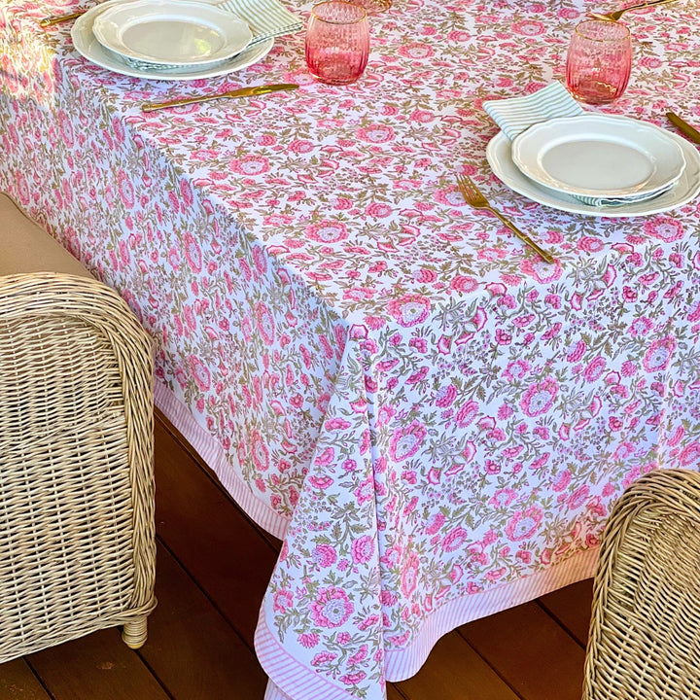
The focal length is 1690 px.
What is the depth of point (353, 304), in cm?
188.2
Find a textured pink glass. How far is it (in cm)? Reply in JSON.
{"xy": [599, 61], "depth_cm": 225.0}
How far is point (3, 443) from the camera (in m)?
2.127
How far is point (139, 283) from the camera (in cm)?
227.9
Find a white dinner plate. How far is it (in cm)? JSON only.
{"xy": [598, 157], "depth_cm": 212.7}
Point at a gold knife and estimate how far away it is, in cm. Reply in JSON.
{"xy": [221, 94], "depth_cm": 225.2}
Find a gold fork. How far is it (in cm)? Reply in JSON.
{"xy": [483, 203], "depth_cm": 203.6}
